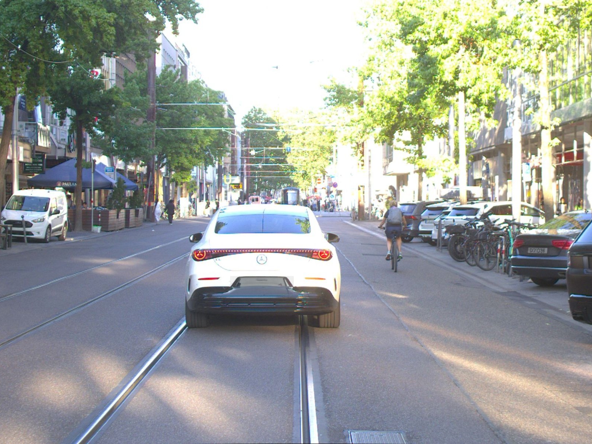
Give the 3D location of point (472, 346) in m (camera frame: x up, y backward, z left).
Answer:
(-1.35, -13.75, -1.91)

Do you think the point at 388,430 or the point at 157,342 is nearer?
the point at 388,430

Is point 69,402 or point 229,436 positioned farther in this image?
point 69,402

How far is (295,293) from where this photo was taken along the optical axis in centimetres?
1366

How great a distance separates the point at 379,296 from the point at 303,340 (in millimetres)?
6879

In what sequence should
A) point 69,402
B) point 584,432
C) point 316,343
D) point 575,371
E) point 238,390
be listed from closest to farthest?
point 584,432, point 69,402, point 238,390, point 575,371, point 316,343

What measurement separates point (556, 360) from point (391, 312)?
192 inches

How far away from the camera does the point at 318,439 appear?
832cm

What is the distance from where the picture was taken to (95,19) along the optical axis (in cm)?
3798

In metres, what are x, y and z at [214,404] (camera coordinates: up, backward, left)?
(-1.35, -9.48, 0.61)

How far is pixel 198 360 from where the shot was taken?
12.3 meters

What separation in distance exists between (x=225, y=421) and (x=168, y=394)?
1322 millimetres

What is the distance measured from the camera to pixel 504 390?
416 inches

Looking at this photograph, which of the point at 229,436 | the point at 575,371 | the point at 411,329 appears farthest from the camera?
the point at 411,329

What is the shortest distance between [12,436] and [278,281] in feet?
19.1

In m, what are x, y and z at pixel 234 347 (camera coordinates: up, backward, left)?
(-1.28, -13.04, 0.63)

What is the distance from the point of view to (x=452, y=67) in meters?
40.1

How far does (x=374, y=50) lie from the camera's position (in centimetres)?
5760

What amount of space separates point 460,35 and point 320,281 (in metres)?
27.8

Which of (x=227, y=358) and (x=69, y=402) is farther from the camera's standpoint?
(x=227, y=358)

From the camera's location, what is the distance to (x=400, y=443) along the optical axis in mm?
8152

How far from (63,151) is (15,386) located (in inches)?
2091

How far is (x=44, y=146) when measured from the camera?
180 feet
